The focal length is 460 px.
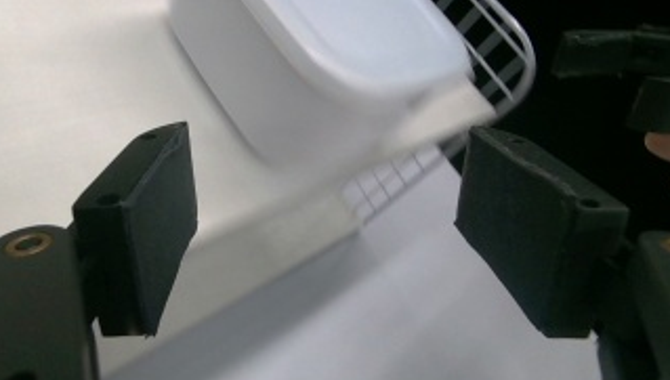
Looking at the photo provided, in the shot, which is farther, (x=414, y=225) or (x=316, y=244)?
(x=414, y=225)

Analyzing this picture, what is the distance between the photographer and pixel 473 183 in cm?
10.5

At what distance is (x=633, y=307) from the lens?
7.3 centimetres

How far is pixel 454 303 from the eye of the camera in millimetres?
521

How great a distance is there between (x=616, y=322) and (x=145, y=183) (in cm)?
8.0

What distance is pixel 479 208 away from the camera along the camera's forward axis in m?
0.103

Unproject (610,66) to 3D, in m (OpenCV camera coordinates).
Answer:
(0.144, -0.065, 0.248)

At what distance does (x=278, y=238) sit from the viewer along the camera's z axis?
42.3 cm

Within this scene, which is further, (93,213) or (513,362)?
(513,362)

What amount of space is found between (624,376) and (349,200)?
448 millimetres

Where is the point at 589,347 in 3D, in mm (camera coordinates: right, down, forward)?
(316, 196, 603)

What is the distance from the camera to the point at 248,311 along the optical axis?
15.10 inches

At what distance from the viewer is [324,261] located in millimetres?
455

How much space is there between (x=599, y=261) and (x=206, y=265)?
0.331 meters

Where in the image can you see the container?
(326, 32)

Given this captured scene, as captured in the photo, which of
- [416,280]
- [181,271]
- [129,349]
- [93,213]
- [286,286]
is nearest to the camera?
[93,213]

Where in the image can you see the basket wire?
[484, 32]

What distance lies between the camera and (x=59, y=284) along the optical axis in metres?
0.059

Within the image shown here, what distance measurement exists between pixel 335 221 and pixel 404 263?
10.0cm
